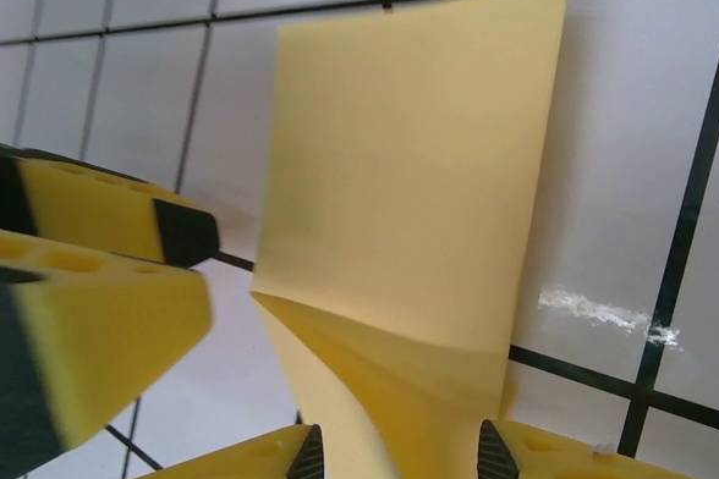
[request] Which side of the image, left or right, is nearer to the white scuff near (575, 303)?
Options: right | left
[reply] right
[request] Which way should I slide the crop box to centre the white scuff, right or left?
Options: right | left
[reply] right
